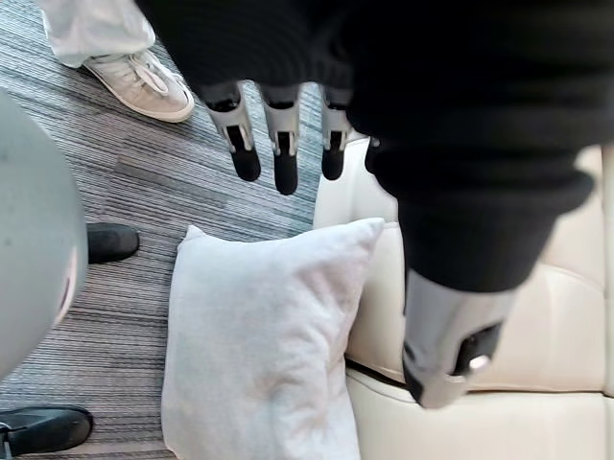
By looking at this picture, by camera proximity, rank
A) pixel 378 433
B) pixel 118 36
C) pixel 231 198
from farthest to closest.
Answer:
pixel 231 198
pixel 118 36
pixel 378 433

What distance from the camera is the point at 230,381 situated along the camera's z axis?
346mm

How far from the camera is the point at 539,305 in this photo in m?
0.44

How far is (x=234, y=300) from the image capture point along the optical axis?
37.6 cm

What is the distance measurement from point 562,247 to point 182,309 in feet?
2.11

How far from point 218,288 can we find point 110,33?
43.2 centimetres

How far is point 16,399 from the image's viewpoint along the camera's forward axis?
0.42 metres

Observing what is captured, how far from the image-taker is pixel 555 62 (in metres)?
0.04

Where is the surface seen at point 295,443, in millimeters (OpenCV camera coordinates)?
(-21, 210, 293)

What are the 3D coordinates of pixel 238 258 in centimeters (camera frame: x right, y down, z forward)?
(-10.7, 2.9, 40.1)

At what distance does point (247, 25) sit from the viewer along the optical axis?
0.06m

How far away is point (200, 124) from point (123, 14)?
202 millimetres

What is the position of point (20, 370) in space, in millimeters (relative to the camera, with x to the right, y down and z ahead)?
(-440, 199, 422)

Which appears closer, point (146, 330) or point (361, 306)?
point (361, 306)

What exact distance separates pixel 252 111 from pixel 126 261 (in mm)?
409

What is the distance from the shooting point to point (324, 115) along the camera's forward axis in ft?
0.46

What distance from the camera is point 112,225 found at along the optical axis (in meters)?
0.50

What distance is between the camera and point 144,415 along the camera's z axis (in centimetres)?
49.7

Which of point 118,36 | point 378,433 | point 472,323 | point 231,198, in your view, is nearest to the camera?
point 472,323

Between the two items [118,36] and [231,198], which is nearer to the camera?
[118,36]

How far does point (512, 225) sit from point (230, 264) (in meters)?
0.39

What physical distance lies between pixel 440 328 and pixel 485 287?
15 mm
